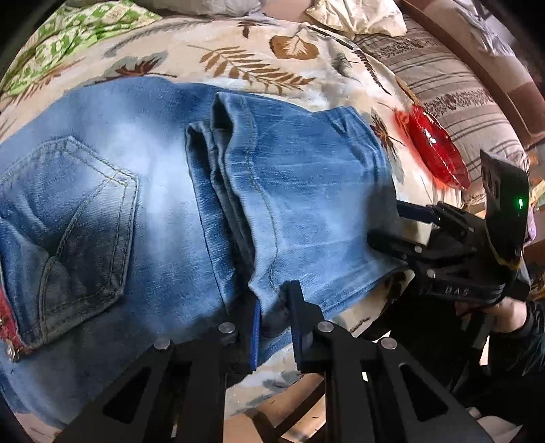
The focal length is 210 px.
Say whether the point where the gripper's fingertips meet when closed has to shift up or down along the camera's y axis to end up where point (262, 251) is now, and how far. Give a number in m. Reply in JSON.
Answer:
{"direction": "up", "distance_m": 0.026}

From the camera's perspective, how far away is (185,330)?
0.09 meters

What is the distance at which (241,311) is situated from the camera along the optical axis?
91 mm

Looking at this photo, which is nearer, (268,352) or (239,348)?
(239,348)

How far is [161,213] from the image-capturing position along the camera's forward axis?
98 mm

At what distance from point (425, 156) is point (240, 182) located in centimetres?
34.8

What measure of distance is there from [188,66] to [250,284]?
9.94 inches

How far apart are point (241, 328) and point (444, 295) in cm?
14.2

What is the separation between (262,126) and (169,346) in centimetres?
12.9

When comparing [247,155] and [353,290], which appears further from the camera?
[353,290]

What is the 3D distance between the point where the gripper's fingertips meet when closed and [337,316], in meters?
0.07

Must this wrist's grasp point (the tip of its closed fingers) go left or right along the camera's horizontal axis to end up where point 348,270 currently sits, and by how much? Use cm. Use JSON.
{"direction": "right", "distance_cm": 5.8}

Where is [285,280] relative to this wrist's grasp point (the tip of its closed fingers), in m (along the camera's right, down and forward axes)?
(0.008, -0.009, -0.016)

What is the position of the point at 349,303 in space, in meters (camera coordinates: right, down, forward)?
(0.057, 0.050, 0.139)

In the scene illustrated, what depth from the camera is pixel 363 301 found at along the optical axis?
6.60 inches

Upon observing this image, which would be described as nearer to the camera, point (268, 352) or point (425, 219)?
point (268, 352)

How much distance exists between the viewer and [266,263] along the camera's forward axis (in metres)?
0.10

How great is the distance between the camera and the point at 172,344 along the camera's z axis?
0.06 metres

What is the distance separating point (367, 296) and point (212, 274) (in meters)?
0.14

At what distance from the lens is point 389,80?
0.37 metres

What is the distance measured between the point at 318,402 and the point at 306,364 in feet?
1.58

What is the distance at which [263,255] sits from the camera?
0.10 meters

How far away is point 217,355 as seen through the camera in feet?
0.20

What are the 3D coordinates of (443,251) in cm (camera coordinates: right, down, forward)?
(13.6, 1.3, 12.3)

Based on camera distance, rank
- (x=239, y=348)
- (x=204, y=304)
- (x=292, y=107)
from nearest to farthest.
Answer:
(x=239, y=348) → (x=204, y=304) → (x=292, y=107)

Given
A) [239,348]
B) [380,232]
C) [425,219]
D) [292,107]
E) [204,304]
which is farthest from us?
[425,219]

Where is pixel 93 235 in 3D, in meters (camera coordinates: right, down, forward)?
(-0.085, 0.001, 0.073)
